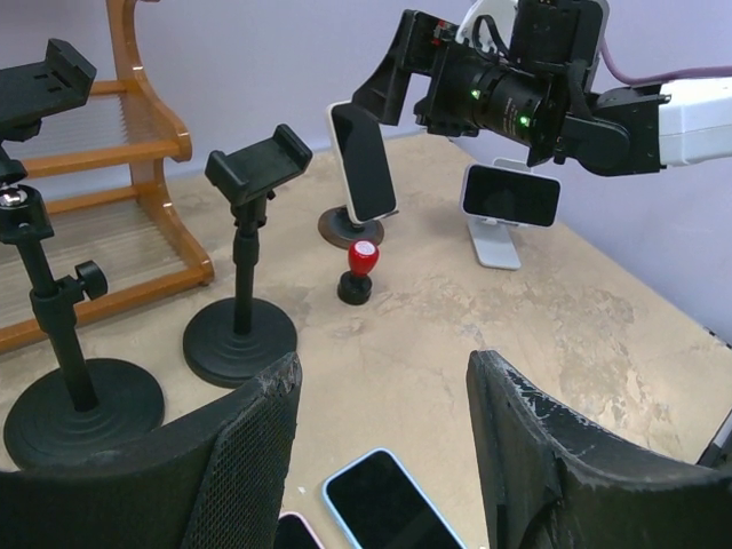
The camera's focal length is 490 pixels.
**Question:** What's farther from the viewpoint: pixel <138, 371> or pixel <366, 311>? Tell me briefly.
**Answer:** Pixel <366, 311>.

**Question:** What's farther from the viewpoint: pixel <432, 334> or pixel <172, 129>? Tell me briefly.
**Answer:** Pixel <432, 334>.

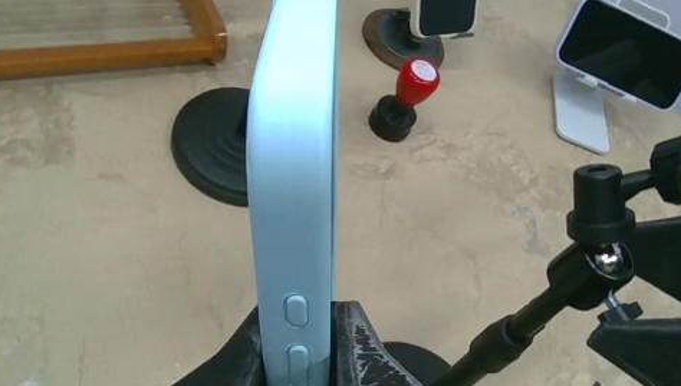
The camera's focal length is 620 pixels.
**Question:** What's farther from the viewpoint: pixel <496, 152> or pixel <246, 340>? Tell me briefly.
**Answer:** Pixel <496, 152>.

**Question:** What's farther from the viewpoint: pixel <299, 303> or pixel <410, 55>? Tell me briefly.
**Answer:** Pixel <410, 55>.

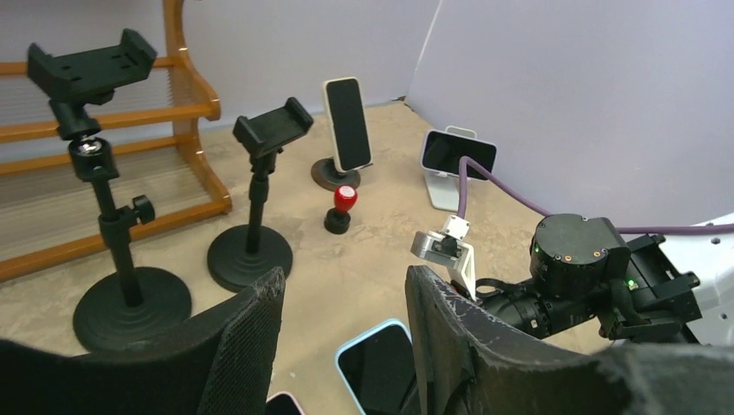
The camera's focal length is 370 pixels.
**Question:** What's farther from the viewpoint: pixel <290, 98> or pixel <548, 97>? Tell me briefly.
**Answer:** Pixel <548, 97>.

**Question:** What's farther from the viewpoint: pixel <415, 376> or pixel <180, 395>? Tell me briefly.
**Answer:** Pixel <415, 376>.

